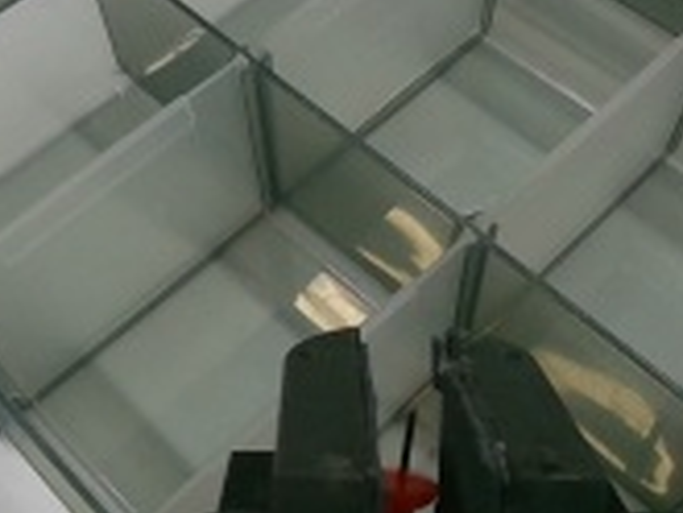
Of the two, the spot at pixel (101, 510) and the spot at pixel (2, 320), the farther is the spot at pixel (2, 320).
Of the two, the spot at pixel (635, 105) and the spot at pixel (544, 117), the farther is the spot at pixel (544, 117).
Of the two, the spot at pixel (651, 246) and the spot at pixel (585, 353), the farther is the spot at pixel (651, 246).
